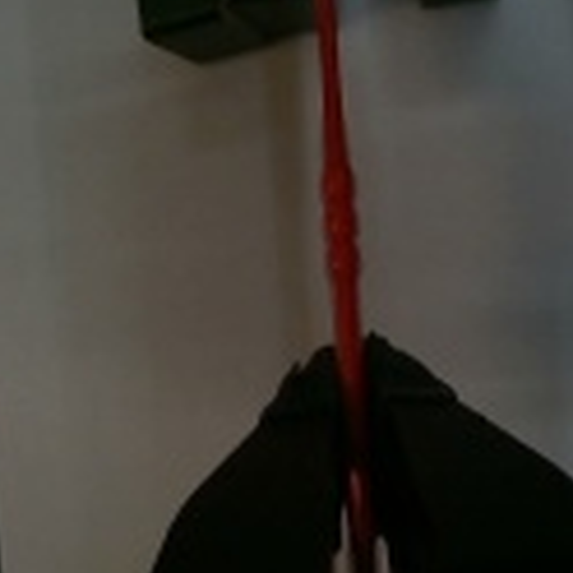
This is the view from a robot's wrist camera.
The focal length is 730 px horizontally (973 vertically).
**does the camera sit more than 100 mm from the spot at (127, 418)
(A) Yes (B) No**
A

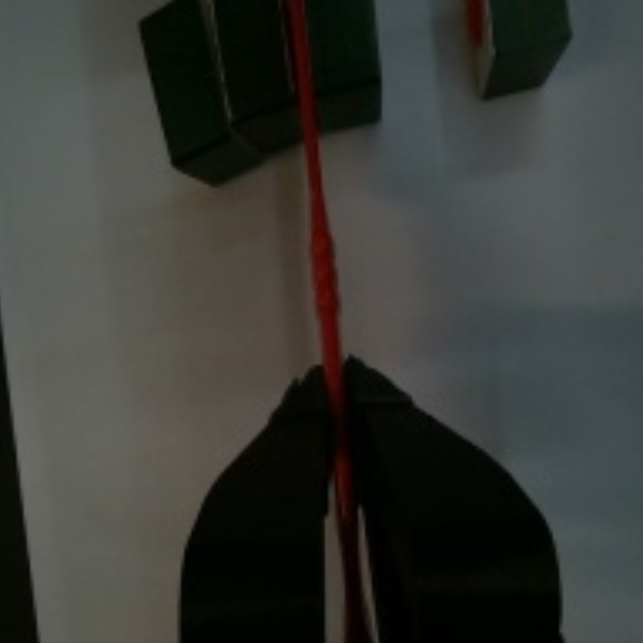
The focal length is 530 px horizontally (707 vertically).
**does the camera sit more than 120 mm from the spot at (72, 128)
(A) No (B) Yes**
B

